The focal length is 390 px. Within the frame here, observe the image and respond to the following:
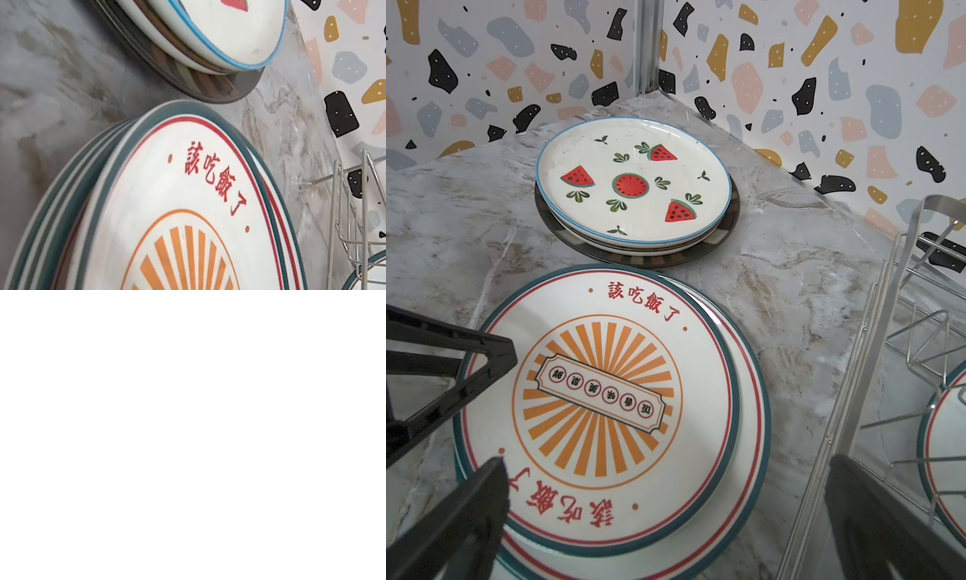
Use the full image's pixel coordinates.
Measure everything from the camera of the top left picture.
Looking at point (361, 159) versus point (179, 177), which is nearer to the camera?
point (179, 177)

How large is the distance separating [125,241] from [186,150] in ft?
0.17

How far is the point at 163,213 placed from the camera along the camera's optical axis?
0.15 metres

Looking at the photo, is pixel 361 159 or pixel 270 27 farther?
pixel 361 159

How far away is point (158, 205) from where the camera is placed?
15.0 centimetres

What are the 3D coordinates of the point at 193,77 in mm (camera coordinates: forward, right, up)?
(206, -2, 30)

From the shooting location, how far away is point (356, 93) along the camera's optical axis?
1.690 feet

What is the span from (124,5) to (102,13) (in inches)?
0.51

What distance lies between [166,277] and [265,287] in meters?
0.09

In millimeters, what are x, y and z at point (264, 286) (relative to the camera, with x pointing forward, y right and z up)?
(214, 38, -73)

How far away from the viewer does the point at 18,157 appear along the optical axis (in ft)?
0.45

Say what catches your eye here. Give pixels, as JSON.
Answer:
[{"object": "dish rack", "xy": [371, 260]}]

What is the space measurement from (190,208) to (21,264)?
0.08 m

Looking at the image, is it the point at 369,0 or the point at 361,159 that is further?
the point at 361,159

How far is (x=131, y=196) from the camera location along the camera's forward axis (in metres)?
0.14

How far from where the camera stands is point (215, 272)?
18.1 centimetres

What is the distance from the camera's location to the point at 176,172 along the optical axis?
162mm

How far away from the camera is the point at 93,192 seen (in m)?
0.11
